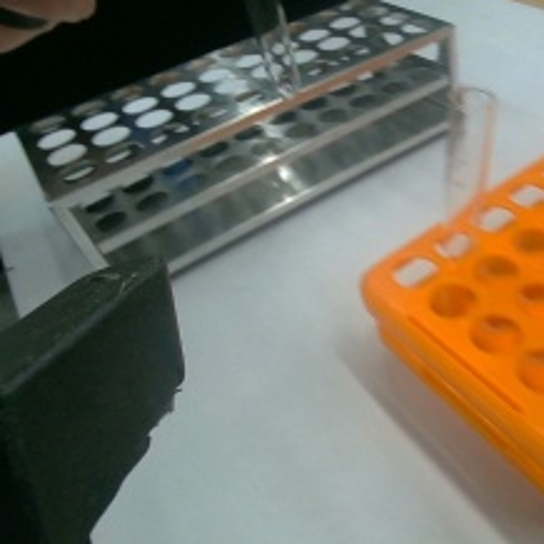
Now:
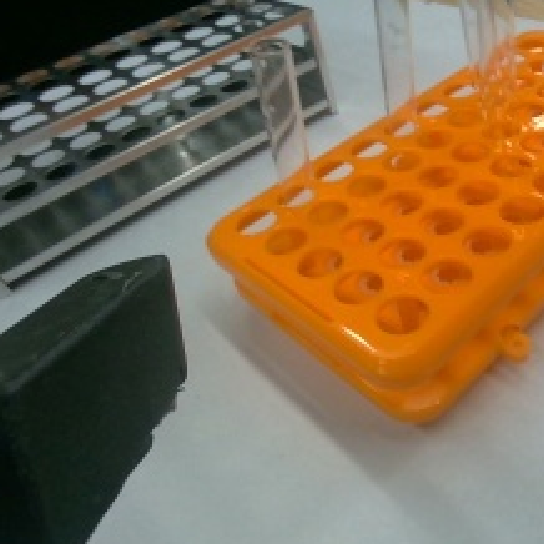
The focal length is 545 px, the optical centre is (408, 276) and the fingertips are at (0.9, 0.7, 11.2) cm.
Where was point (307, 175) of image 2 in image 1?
[463, 219]
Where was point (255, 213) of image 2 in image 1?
[411, 259]
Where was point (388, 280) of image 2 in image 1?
out of view
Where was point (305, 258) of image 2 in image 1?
[477, 325]
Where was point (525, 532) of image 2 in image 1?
out of view
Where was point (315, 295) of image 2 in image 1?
[497, 375]
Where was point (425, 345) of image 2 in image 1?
out of view
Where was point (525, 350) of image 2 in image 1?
out of view
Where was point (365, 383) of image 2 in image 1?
[539, 471]
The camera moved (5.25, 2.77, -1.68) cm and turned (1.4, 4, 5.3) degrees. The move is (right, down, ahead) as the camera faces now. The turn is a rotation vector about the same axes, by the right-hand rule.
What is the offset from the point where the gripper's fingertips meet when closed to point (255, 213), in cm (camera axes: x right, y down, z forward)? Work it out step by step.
In image 1: (411, 259)
Lens distortion: small
Corrected for the turn = (411, 259) rotated by (-1.4, -4, -5.3) degrees = (372, 274)
Shift in x = 372 - 255 = 117 px
Pixels from centre = 372 - 408 = -36 px
Depth = (focal length * move right - pixels from centre * move ahead) / shift = (545 * 5.25 - (-36) * (-1.68)) / 117 = (2861.25 - 60.48) / 117 = 2800.77 / 117 = 23.9 cm
Right of the camera = (x - centre x) * depth / focal length = (255 - 408) * 23.9 / 545 = -6.7 cm
Down from the camera = (y - centre y) * depth / focal length = (213 - 276) * 23.9 / 545 = -2.8 cm
Offset = (right, down, depth) - fingertips = (-6.7, -2.8, 23.9) - (0.9, 0.7, 11.2) = (-7.6, -3.5, 12.7) cm
Between the fingers? no
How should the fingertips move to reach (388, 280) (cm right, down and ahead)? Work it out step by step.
In image 1: out of view, so can't triangulate
Estimated depth ≈ 19.4 cm
Right of the camera = (x - centre x) * depth / focal length = (388 - 408) * 19.4 / 545 = -0.7 cm
Down from the camera = (y - centre y) * depth / focal length = (280 - 276) * 19.4 / 545 = 0.1 cm
Offset = (right, down, depth) - fingertips = (-0.7, 0.1, 19.4) - (0.9, 0.7, 11.2) = (-1.6, -0.6, 8.2) cm
Between the fingers? no
